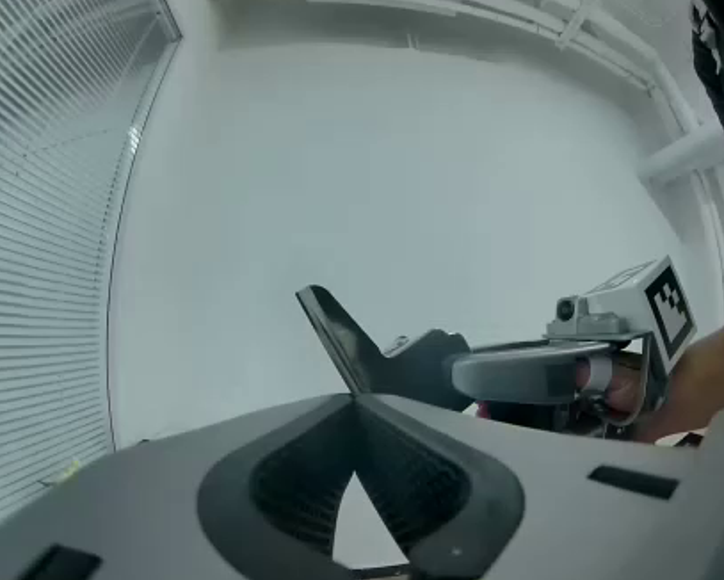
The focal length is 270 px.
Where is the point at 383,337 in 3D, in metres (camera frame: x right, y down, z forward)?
(0.082, 0.183, 1.029)

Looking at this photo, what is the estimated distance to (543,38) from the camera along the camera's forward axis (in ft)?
4.05

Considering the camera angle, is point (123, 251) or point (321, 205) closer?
point (123, 251)

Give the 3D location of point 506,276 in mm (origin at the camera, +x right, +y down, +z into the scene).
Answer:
(634, -50, 1097)

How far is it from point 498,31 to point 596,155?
3.541ft

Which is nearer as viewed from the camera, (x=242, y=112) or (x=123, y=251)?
(x=123, y=251)

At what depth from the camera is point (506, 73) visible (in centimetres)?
118.8

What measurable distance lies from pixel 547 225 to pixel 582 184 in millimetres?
428

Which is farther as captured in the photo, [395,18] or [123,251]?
[395,18]

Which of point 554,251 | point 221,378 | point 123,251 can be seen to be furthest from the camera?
point 554,251

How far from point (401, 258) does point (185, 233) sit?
884mm

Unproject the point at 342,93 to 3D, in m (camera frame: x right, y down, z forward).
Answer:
(-0.095, -0.937, 1.081)

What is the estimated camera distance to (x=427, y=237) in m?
1.07

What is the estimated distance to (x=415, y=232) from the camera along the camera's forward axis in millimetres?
1067

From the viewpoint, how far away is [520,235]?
111.6 centimetres

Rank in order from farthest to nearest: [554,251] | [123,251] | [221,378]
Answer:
[554,251] > [221,378] > [123,251]

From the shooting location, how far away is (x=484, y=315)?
108.0cm

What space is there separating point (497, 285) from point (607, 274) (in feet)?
2.46

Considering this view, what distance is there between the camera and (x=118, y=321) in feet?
2.35

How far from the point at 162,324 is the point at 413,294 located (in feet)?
3.31

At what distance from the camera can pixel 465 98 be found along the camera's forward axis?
1.14 meters

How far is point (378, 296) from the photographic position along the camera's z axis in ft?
3.40

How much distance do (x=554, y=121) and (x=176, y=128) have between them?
200.1 centimetres
